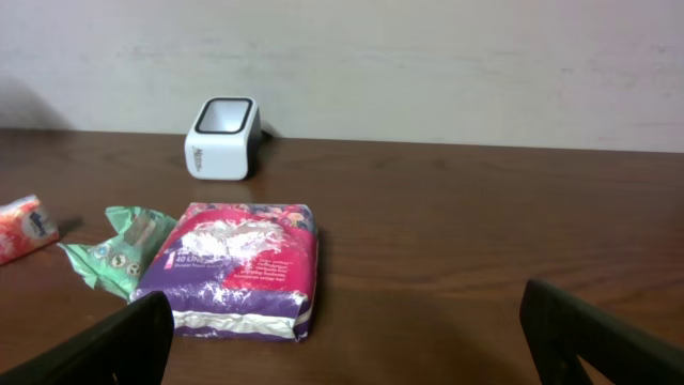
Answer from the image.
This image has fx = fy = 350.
1. Which is closer to the camera if you compare point [308, 235] and point [99, 25]?
Point [308, 235].
2. Point [561, 180] and point [88, 85]: distance? No need to be exact.
About 80 cm.
3. How much distance separates the camera from point [597, 162]? No need to be exact.
About 54 cm.
4. Which is farther from the spot the photo was taken from, point [484, 253] or point [561, 180]?
Point [561, 180].
